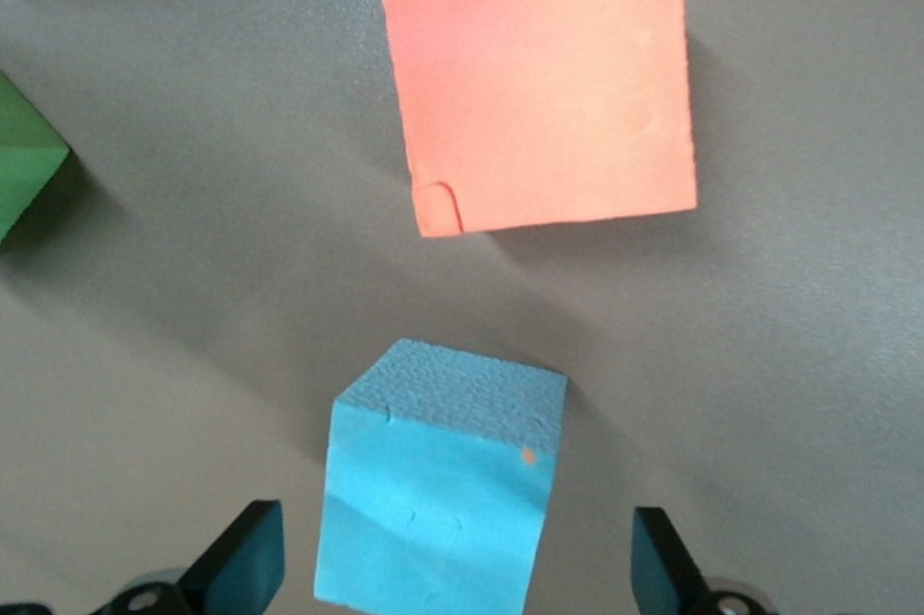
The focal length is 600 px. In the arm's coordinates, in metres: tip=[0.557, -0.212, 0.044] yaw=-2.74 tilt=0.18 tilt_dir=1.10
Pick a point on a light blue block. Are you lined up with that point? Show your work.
Light blue block: pixel (436, 514)
Spot straight below the gripper: (458, 536)
Error right in the picture ~ -0.002 m
Error up in the picture ~ 0.013 m
Picture right, in the arm's axes = (cos(yaw), sin(yaw)) = (cos(-2.74), sin(-2.74)) = (-0.920, -0.391)
Picture up, in the arm's axes = (-sin(yaw), cos(yaw)) = (0.391, -0.920)
Move = error right * picture right + error up * picture up = -0.002 * (-0.920, -0.391) + 0.013 * (0.391, -0.920) = (0.007, -0.011) m
New position = tip + move = (0.557, -0.212) + (0.007, -0.011) = (0.564, -0.223) m
Length of the move = sqrt(0.007**2 + (-0.011)**2) = 0.013 m
Lined up (within 0.02 m)? 0.013 < 0.02, so yes
